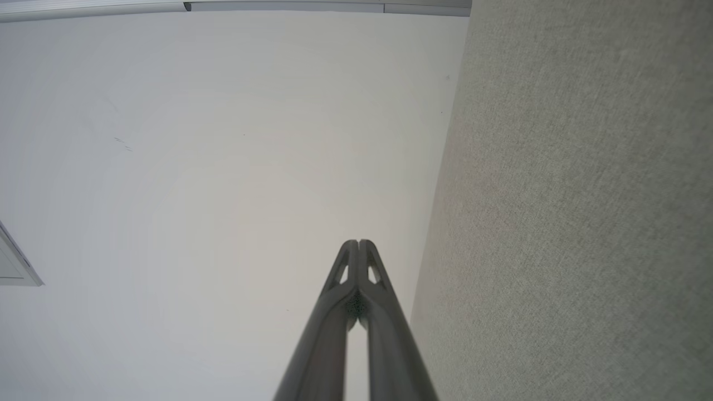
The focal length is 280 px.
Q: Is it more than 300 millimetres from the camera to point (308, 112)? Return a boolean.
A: True
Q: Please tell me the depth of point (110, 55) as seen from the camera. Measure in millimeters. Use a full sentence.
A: From the lens, point (110, 55) is about 474 millimetres away.
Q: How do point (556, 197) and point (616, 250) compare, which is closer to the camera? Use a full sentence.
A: Looking at point (556, 197) and point (616, 250), what sits nearer the lens is point (616, 250).
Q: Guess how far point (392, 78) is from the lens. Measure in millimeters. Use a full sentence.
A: In camera coordinates, point (392, 78) has a depth of 528 millimetres.
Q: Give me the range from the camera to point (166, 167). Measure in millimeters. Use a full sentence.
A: Point (166, 167) has a depth from the camera of 537 millimetres.
